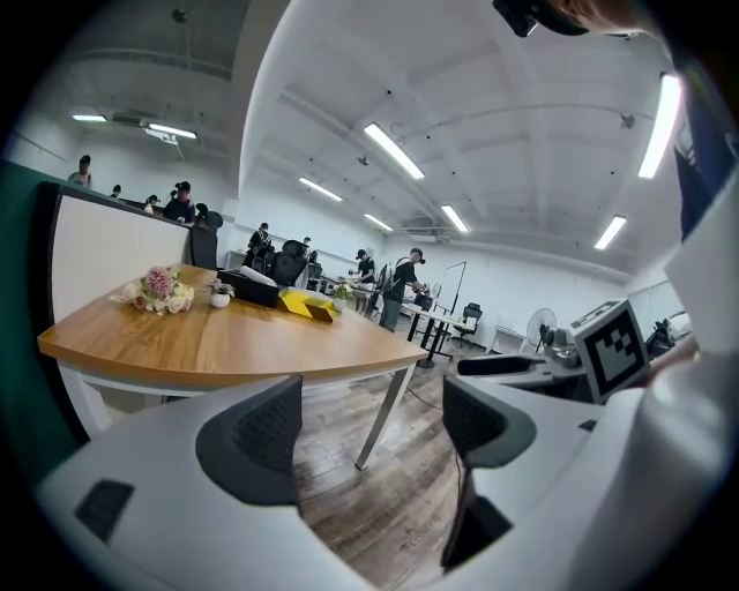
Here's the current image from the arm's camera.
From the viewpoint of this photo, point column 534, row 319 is 321 centimetres away.
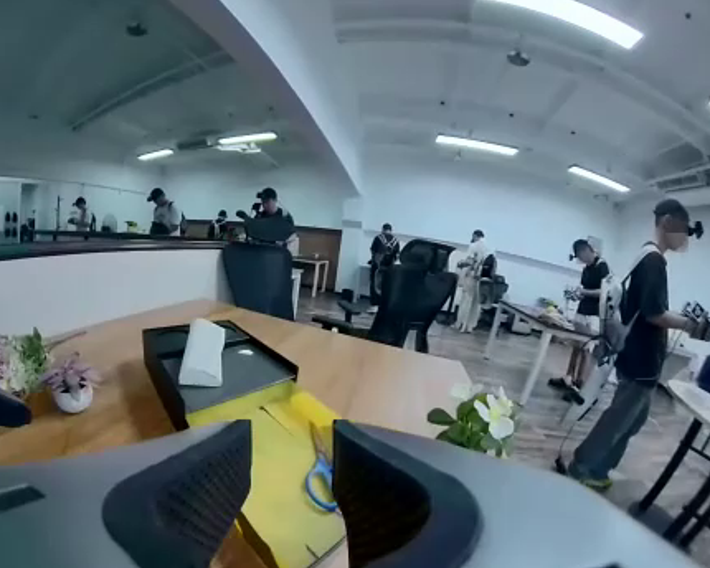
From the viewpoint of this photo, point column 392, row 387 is 55 centimetres away.
